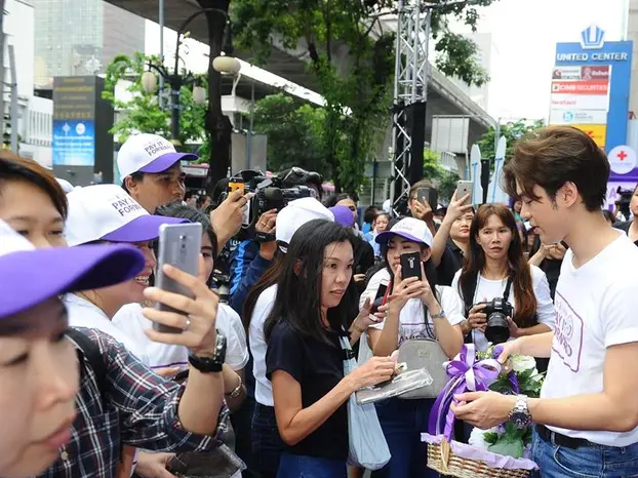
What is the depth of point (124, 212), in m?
1.39
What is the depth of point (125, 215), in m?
1.39
